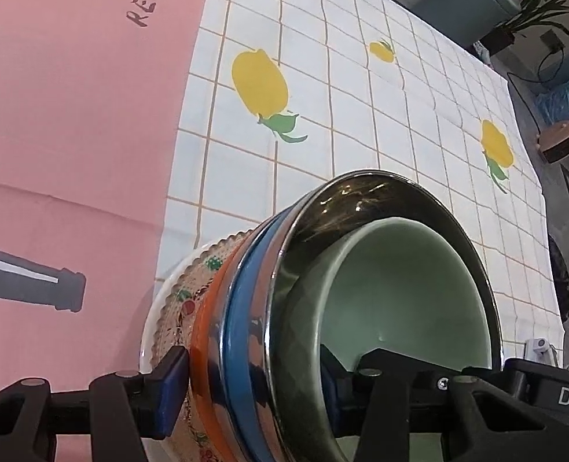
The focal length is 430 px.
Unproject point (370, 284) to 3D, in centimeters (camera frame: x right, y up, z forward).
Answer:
(3.6, -2.2, 17.7)

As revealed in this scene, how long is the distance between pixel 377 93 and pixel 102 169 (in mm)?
276

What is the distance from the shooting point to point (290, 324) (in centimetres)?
12.1

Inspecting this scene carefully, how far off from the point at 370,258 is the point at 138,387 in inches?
4.02

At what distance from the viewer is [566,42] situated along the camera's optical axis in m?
1.817

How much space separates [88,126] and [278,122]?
13.6 centimetres

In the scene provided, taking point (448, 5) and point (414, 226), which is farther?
point (448, 5)

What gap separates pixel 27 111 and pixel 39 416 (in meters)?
0.193

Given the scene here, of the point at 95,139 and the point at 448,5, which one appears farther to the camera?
the point at 448,5

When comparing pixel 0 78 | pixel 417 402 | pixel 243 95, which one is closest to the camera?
pixel 417 402

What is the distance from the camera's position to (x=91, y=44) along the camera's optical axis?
24.1cm

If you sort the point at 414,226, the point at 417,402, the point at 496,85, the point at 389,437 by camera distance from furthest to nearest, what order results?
the point at 496,85 > the point at 414,226 > the point at 417,402 > the point at 389,437

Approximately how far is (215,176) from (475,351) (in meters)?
0.177

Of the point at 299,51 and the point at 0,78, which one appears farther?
the point at 299,51

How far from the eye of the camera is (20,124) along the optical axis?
20.0 cm

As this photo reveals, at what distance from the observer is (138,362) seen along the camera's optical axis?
19.8 centimetres

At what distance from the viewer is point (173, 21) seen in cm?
28.7

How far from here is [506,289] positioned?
1.374ft

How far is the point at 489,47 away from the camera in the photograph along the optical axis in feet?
5.326

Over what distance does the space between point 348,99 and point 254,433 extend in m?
0.313

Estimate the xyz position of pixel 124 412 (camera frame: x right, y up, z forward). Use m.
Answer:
(-0.033, -0.038, 0.081)

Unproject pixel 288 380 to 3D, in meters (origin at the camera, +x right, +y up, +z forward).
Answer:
(0.001, -0.041, 0.114)

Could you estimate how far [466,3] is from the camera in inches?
49.83
